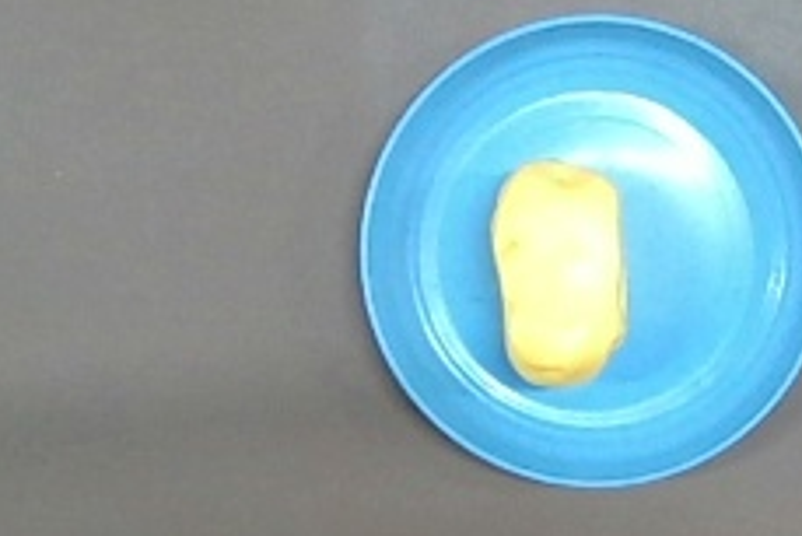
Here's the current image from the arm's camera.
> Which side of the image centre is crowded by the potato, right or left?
right
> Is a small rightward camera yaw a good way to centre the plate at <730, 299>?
yes
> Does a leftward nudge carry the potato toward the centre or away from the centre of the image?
toward the centre
